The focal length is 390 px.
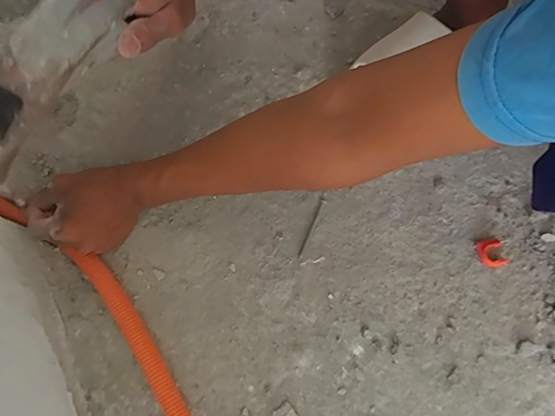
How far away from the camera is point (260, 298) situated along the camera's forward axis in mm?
414

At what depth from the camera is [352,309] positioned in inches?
16.34

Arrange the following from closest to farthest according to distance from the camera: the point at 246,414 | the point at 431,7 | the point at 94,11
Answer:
the point at 94,11 < the point at 246,414 < the point at 431,7

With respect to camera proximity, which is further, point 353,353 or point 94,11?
point 353,353

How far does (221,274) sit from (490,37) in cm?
32.4

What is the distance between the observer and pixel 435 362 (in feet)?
1.319

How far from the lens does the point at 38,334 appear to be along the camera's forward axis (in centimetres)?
34.4

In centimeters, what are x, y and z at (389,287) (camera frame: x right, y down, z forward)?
(12.0, 8.6, 42.5)

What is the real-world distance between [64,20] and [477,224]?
1.438 ft

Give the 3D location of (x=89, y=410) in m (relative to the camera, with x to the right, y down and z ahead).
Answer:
(-0.173, 0.186, 0.362)

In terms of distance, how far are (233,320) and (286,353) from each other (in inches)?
2.51

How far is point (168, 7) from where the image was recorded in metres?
0.316

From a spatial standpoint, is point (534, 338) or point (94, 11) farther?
point (534, 338)

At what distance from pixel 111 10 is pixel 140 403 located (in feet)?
1.114

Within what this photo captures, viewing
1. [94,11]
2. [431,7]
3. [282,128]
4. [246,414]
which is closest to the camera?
[94,11]

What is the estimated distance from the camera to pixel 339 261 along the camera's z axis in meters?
0.433

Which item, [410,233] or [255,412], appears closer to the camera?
[255,412]

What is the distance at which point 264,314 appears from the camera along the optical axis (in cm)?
41.0

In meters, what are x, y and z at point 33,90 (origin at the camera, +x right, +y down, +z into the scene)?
(-0.114, -0.055, 0.185)

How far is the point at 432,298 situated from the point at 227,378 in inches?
9.04

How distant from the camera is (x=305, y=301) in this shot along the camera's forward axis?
0.416 meters

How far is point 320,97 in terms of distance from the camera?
0.285 metres

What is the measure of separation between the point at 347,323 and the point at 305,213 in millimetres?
127
